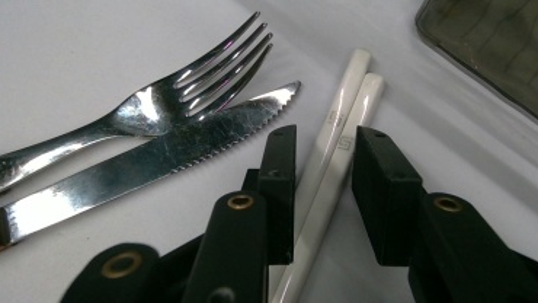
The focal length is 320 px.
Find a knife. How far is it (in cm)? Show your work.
Pixel: (199, 139)
Edge pixels: (133, 149), (148, 182)
Span in pixels = sqrt((148 - 133)**2 + (182 - 149)**2) = 36 px
True span ~ 1.3 cm
Distance = focal length * true span / span in pixels = 320 * 1.3 / 36 = 11.6 cm
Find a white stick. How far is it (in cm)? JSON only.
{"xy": [290, 286], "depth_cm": 9.8}
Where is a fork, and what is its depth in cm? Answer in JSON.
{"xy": [189, 95], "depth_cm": 11.7}
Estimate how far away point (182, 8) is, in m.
0.134
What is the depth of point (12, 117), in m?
0.117
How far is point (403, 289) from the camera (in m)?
0.099
